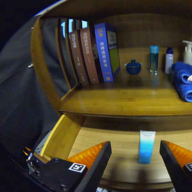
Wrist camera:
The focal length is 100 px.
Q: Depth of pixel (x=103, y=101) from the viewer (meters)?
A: approx. 0.273 meters
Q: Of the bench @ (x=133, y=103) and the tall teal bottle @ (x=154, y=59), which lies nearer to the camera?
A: the bench
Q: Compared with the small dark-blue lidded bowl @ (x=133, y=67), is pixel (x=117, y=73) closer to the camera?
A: no
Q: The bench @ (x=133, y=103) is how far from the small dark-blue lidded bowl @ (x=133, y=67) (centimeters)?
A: approx. 19.3 centimeters
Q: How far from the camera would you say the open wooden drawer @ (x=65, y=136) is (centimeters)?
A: approx. 28.0 centimeters
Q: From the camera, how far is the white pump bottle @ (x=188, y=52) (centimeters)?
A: approx. 23.6 centimeters
